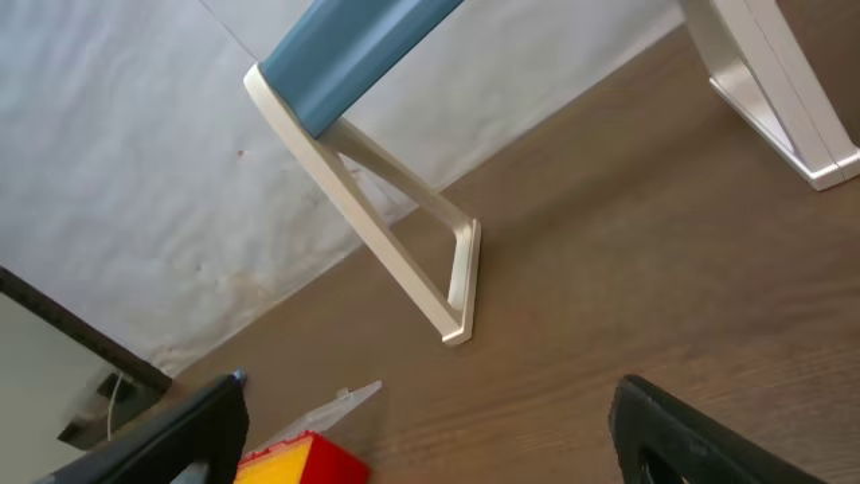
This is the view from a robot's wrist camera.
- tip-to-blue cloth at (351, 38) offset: 2.3 in left / 2.2 in up / 10.5 in forward
